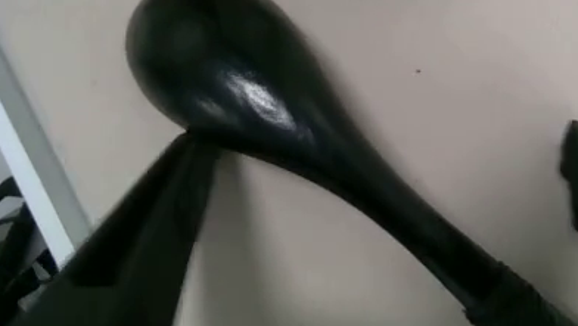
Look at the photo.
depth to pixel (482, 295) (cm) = 10.5
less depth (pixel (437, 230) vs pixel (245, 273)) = pixel (437, 230)
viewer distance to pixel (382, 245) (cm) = 12.0
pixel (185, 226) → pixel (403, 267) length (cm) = 5.4
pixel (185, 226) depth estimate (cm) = 10.7
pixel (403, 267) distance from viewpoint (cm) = 11.9
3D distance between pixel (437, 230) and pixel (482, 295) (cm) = 1.9
